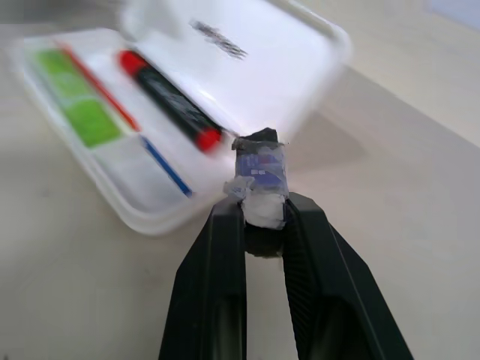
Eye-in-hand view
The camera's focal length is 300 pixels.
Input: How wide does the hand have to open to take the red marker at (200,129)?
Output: 19 mm
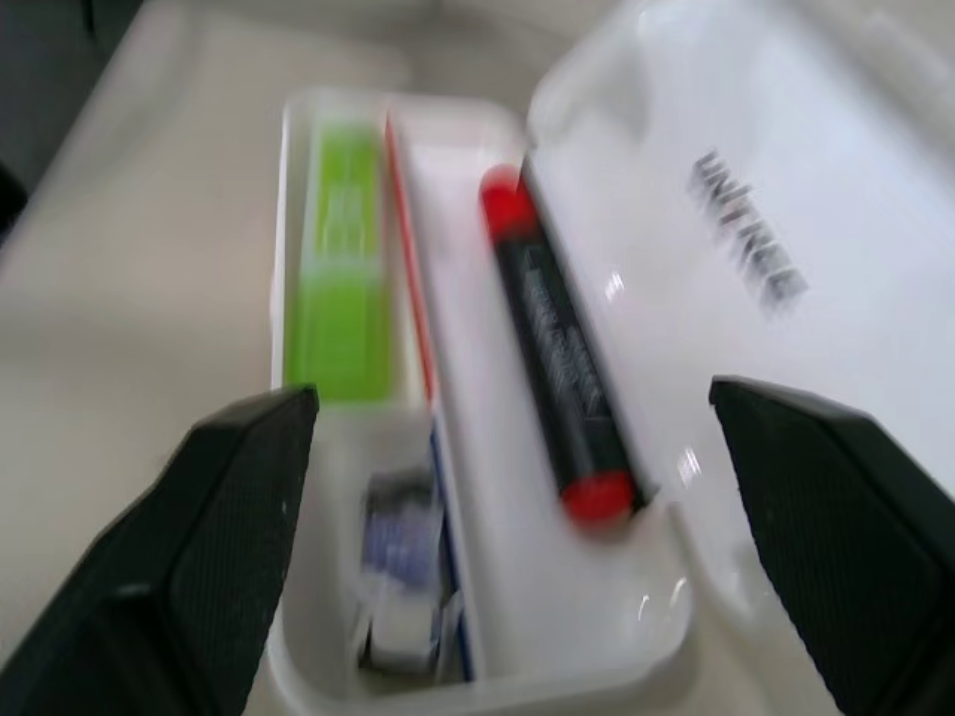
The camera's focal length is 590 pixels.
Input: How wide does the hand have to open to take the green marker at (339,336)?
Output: 25 mm
